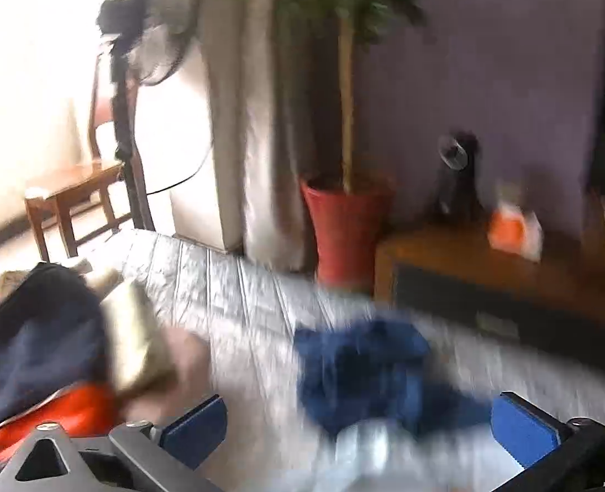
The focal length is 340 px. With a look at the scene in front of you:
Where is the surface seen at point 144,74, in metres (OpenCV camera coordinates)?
(-0.453, -0.486, 0.916)

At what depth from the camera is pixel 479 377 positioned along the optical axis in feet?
1.088

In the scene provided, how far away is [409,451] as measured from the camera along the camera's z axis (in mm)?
258

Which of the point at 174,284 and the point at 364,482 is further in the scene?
the point at 174,284

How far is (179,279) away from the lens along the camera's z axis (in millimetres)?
544

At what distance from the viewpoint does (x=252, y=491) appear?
254 mm

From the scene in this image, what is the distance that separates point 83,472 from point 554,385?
403 mm

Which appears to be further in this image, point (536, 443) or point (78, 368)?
point (78, 368)

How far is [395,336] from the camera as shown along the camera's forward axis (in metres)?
0.381

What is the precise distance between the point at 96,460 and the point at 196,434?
36 mm

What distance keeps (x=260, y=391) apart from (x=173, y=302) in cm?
20.8

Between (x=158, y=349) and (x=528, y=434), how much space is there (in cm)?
31.0

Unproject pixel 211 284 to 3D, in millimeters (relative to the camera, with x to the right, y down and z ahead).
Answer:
(-131, 53, 526)

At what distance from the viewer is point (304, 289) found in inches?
19.48

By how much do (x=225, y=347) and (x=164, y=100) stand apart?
831 mm

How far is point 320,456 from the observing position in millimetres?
274

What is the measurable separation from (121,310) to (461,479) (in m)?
0.348

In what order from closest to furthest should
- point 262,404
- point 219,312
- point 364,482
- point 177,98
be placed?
point 364,482 → point 262,404 → point 219,312 → point 177,98

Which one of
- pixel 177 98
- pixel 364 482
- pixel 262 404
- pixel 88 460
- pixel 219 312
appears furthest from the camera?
pixel 177 98

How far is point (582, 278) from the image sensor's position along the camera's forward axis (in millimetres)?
639

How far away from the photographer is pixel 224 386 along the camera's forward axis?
36.2 centimetres

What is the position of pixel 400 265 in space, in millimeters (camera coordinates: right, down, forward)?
(203, 39, 760)

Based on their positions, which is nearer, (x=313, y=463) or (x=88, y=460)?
(x=88, y=460)
